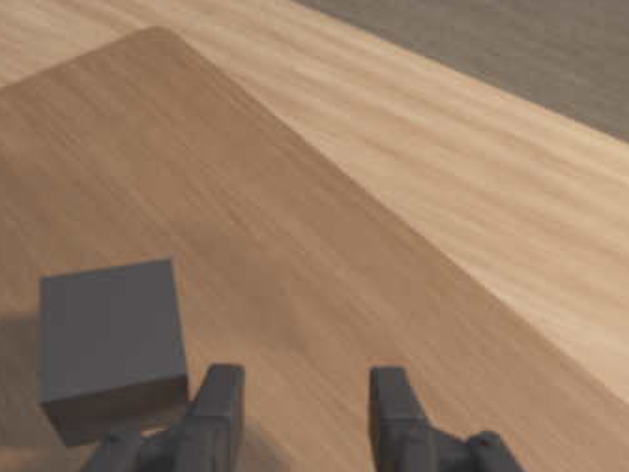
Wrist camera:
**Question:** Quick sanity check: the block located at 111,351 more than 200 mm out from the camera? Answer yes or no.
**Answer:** no

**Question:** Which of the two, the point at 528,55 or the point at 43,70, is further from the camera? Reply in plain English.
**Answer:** The point at 528,55, it's more distant.

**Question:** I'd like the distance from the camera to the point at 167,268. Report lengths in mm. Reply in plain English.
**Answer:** I'd say 185 mm.

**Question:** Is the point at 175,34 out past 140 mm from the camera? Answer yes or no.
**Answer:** yes

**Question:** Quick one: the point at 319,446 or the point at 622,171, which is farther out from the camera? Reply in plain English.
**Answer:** The point at 622,171, I'd say.

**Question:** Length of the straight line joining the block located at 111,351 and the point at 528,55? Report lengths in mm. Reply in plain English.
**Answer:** approx 1862 mm

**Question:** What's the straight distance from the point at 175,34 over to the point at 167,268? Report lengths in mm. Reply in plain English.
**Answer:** About 166 mm apart.

